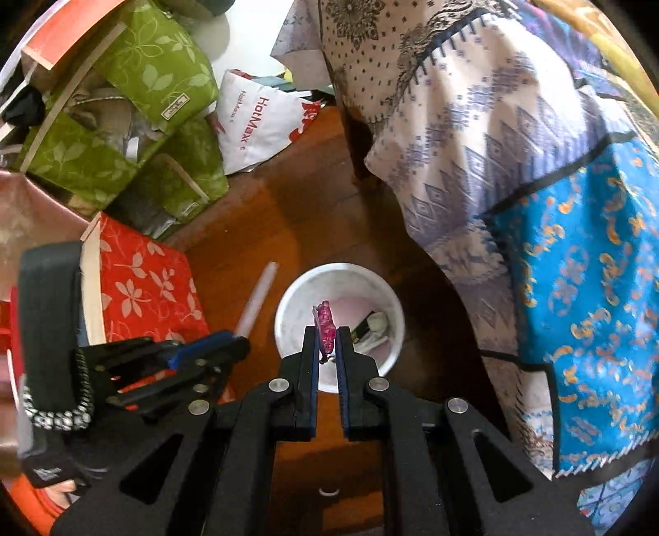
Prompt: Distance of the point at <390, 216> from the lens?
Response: 56.6 centimeters

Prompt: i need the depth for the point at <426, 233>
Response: 20.2 centimeters

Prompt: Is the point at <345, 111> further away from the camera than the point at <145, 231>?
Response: no

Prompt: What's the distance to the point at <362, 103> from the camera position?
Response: 22.9 centimeters

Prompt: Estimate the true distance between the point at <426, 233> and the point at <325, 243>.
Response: 39.4 centimeters

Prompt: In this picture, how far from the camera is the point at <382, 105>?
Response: 19.1 centimeters

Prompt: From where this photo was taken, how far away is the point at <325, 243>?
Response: 58.6 centimeters

